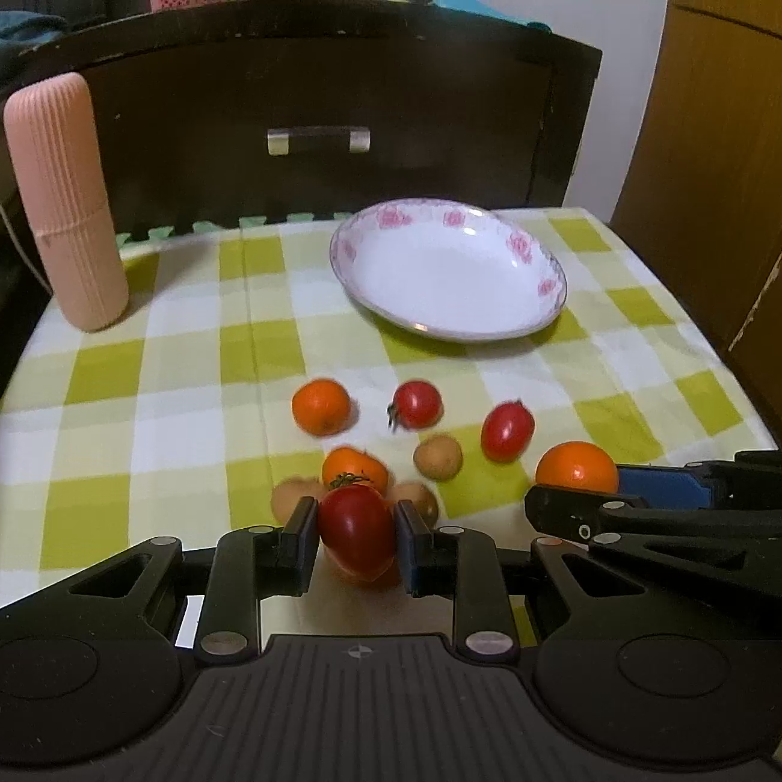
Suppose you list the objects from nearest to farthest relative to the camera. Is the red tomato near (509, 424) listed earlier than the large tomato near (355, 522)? no
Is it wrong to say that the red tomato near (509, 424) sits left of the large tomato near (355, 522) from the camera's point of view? yes
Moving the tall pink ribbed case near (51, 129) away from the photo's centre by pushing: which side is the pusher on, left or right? right
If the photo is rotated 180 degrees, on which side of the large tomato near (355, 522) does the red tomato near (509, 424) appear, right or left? left
